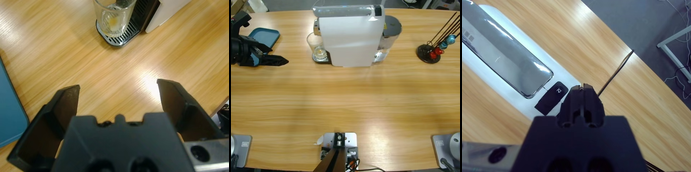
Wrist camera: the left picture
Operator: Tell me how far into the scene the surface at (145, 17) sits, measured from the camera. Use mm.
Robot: The camera is 201 mm from the surface at (145, 17).
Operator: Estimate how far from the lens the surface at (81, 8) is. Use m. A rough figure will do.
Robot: I'd say 0.25 m.
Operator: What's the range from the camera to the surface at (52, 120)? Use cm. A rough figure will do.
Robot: Roughly 8 cm.
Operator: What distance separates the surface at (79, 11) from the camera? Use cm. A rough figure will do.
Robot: Maybe 25 cm.
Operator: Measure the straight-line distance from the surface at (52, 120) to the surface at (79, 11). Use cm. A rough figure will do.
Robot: Around 28 cm, point to point.
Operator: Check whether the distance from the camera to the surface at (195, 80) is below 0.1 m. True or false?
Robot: False.
